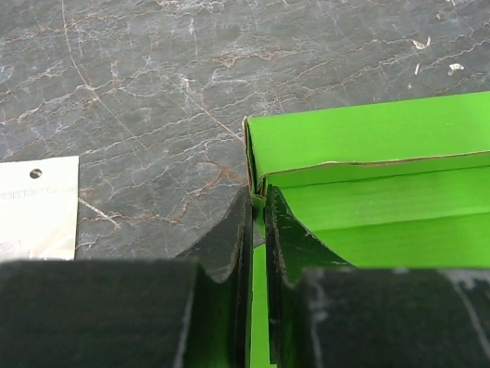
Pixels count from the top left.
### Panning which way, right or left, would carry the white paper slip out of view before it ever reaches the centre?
right

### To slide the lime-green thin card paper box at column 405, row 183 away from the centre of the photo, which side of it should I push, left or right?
left

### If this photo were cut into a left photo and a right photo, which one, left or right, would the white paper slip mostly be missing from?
right

